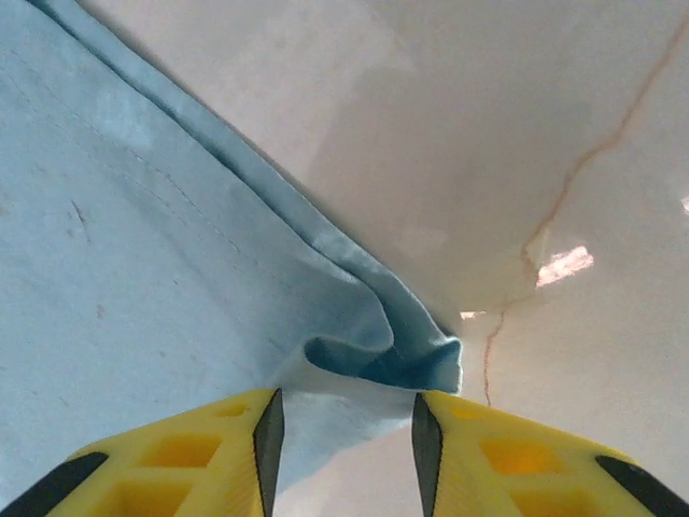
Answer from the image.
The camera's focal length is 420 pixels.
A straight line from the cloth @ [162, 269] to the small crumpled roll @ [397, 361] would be seven centimetres long.
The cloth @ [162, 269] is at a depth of twelve centimetres.
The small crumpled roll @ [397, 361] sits eleven centimetres from the camera.
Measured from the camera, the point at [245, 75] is eight centimetres away.
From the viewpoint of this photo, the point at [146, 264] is twelve centimetres away.
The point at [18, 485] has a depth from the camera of twenty-four centimetres.
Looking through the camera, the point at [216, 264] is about eleven centimetres away.
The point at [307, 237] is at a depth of ten centimetres.
